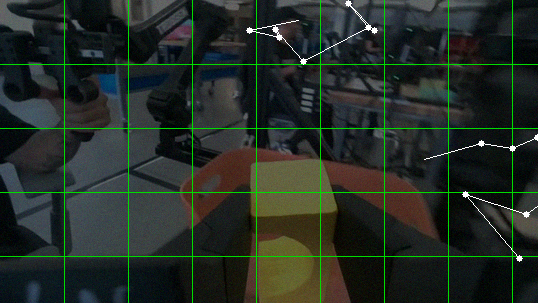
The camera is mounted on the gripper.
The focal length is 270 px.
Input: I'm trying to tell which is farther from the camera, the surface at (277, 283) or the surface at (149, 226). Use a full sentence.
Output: As for the surface at (277, 283) and the surface at (149, 226), the farther away is the surface at (149, 226).
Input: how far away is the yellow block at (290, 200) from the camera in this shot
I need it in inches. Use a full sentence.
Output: The yellow block at (290, 200) appears at a camera distance of 3.8 inches.
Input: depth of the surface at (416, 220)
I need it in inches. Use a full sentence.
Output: Relative to the camera, the surface at (416, 220) sits at a depth of 12.1 inches.
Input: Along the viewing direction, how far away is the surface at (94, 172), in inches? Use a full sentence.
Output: The surface at (94, 172) appears at a camera distance of 93.6 inches.
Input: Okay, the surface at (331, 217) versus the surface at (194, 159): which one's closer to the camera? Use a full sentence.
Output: Of the surface at (331, 217) and the surface at (194, 159), the one in front from the camera's view is the surface at (331, 217).
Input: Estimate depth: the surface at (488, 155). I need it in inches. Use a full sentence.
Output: The surface at (488, 155) appears at a camera distance of 14.1 inches.
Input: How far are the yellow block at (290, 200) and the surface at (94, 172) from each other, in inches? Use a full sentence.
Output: The distance from the yellow block at (290, 200) to the surface at (94, 172) is 108.5 inches.
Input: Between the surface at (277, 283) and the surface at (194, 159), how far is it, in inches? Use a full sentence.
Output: The estimated distance from the surface at (277, 283) to the surface at (194, 159) is 21.8 inches.
